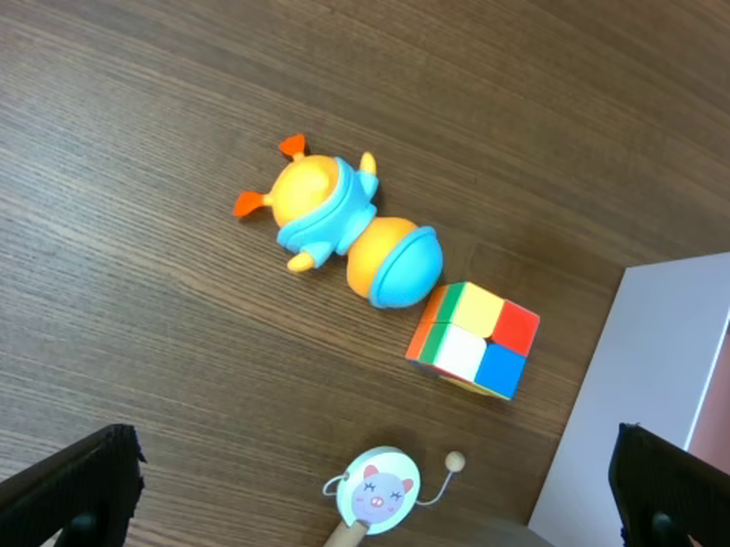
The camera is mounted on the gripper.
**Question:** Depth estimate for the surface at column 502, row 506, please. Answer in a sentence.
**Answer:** It's 308 mm away.

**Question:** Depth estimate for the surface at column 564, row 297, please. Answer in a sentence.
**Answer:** It's 335 mm away.

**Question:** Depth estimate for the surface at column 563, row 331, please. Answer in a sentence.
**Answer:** It's 332 mm away.

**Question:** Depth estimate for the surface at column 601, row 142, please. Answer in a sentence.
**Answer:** It's 357 mm away.

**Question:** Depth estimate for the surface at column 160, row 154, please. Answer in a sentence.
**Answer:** It's 286 mm away.

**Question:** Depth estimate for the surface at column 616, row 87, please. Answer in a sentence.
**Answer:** It's 366 mm away.

